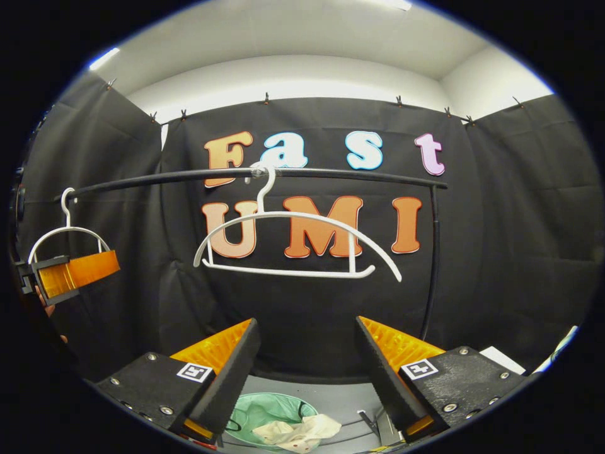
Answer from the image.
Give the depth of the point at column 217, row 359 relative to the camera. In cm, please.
About 8.4 cm from the camera.
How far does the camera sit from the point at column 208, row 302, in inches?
About 40.7 in.
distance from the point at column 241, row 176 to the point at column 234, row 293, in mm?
Around 876 mm.
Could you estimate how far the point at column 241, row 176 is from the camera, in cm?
The camera is 29.7 cm from the point at column 241, row 176.
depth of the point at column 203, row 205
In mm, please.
The camera is 956 mm from the point at column 203, row 205.
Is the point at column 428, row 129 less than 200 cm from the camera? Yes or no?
yes
